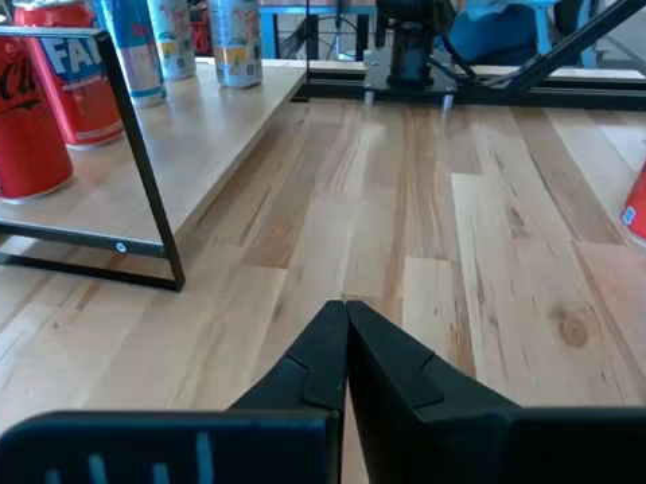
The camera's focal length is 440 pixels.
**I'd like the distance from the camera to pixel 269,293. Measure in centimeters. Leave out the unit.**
31.8

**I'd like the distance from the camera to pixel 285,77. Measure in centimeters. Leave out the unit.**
57.8

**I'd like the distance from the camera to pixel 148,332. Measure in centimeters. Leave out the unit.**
28.8

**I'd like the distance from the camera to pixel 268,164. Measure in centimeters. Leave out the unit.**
47.6

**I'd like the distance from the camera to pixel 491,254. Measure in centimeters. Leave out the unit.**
35.4

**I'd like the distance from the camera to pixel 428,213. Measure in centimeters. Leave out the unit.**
40.2

